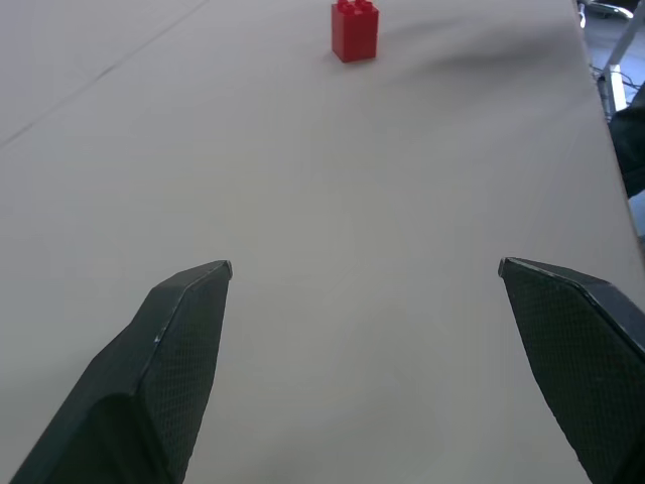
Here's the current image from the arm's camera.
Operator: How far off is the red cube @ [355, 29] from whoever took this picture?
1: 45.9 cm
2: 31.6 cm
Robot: 2
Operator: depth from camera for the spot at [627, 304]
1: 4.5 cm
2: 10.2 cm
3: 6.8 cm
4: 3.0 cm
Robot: 3
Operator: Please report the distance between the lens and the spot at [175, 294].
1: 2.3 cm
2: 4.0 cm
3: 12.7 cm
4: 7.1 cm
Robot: 4
